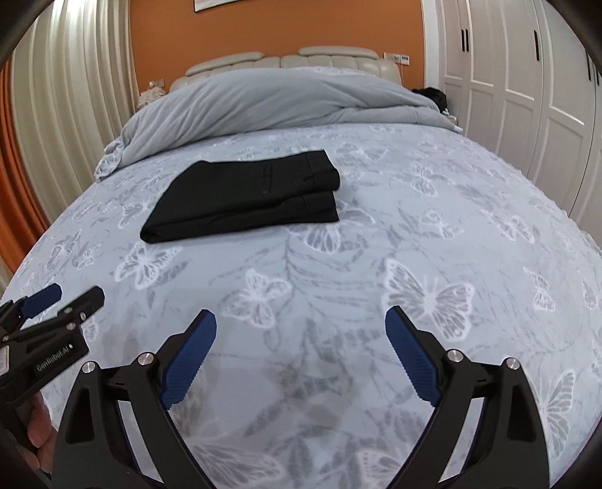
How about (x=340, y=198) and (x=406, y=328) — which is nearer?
(x=406, y=328)

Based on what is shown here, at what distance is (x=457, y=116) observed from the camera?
4.552 ft

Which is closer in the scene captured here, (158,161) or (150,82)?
(158,161)

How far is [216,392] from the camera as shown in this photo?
0.495 ft

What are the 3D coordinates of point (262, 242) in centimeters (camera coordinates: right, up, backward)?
(-4.7, 0.3, -29.0)

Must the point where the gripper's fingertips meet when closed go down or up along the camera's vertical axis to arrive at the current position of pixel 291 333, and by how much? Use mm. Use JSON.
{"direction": "down", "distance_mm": 42}

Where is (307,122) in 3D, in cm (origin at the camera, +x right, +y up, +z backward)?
(3.0, 46.7, -79.2)

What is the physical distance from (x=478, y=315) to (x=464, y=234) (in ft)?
0.46

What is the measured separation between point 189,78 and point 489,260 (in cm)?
199.3

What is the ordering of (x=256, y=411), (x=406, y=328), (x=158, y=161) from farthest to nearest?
(x=158, y=161) → (x=256, y=411) → (x=406, y=328)

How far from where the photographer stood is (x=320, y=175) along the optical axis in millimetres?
310

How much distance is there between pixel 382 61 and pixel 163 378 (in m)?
2.01

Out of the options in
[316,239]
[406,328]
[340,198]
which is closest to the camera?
[406,328]

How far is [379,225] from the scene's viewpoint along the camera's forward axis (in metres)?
0.30

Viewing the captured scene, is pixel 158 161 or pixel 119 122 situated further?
pixel 119 122

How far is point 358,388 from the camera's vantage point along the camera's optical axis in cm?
15.0

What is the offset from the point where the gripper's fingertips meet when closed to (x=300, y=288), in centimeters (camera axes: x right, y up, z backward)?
(-0.1, -0.7, -10.2)

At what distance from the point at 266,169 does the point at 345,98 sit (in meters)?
0.66

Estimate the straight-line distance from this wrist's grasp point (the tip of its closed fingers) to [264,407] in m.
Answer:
0.09

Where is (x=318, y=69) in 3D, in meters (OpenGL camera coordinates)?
(0.120, 1.116, -1.157)

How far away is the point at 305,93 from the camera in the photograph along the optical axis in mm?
724

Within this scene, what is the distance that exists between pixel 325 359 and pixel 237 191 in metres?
0.26

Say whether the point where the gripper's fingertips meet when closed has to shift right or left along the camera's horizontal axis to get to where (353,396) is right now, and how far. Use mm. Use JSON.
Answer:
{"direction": "right", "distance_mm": 40}

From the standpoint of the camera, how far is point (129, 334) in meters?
0.19

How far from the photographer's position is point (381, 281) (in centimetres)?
23.0

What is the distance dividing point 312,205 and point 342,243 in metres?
0.07

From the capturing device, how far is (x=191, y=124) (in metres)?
0.71
